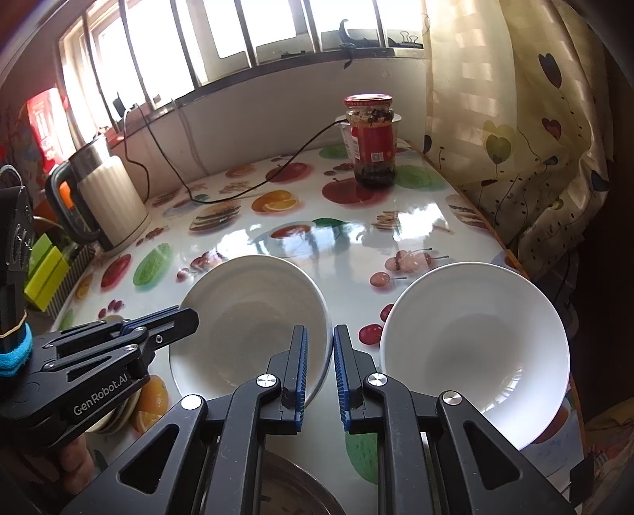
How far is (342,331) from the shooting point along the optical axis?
0.374ft

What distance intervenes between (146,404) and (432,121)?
2.001 feet

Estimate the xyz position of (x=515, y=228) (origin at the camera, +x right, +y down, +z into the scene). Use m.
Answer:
(0.358, -0.075, 0.327)

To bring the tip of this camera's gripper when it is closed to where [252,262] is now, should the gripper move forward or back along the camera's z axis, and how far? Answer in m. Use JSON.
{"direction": "forward", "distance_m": 0.032}

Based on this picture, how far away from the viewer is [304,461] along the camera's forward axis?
129mm

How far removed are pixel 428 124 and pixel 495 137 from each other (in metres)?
0.147

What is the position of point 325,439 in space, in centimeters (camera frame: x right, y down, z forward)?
(0.6, 11.7, 13.9)

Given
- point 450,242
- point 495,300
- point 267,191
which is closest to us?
point 495,300

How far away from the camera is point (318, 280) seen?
239 mm

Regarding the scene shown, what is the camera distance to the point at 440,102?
33.2cm

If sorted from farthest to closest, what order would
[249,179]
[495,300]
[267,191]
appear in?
[249,179]
[267,191]
[495,300]

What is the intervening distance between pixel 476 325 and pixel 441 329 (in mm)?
25

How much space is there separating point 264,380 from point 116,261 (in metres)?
0.476

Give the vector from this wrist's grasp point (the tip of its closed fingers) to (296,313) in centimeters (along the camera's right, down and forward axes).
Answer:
(-1.4, -0.9, 2.5)

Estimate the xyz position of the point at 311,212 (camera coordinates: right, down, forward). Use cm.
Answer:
(-0.7, -7.7, 32.3)

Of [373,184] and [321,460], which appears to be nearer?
[321,460]

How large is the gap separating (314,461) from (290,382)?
4.04 inches

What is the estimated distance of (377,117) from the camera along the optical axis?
26.1cm

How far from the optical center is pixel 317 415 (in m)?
0.152

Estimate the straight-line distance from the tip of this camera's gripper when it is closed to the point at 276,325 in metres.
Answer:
0.042

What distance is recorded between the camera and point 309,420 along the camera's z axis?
15.1 cm

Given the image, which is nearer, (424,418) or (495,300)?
(424,418)

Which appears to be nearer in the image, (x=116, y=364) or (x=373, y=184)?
(x=116, y=364)

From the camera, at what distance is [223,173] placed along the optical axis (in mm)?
521

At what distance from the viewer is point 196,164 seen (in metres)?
0.518

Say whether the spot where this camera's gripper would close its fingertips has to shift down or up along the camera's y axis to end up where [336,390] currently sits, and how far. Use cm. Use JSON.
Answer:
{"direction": "down", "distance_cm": 5.1}

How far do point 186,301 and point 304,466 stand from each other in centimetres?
14.3
